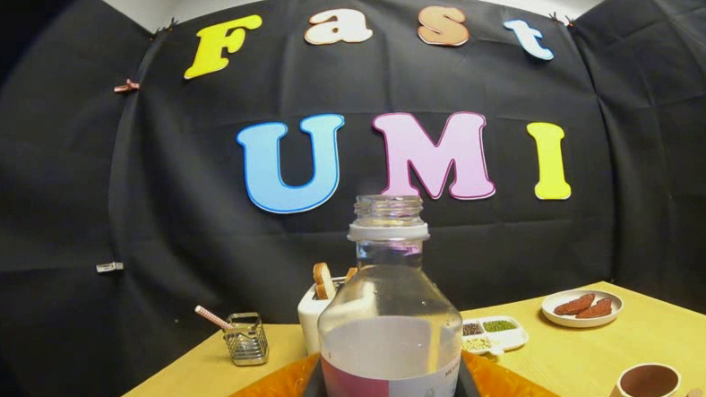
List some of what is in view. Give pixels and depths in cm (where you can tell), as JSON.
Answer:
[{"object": "straw", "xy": [215, 319], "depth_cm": 43.5}, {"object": "beige cup", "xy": [650, 388]}, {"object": "orange coaster", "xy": [262, 396], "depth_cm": 8.6}]

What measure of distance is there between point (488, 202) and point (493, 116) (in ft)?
1.063

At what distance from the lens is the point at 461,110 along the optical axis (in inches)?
32.38

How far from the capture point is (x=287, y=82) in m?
0.827

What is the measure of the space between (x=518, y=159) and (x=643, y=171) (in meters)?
0.578

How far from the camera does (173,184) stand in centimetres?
76.8

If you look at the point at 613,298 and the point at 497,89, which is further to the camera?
the point at 497,89

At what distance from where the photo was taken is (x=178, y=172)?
773 millimetres

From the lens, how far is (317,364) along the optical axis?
119 millimetres

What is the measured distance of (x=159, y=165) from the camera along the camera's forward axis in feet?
2.551

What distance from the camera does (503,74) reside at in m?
0.858

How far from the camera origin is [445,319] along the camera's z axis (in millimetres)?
97

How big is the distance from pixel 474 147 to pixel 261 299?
78.0 cm

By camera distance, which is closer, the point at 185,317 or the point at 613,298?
the point at 613,298

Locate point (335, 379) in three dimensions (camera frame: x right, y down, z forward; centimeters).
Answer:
(-1.0, 8.2, 9.6)

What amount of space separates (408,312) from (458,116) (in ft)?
2.757

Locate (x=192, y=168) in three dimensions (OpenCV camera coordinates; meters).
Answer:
(-0.479, -0.115, 0.777)

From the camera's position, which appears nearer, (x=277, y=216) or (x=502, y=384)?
(x=502, y=384)
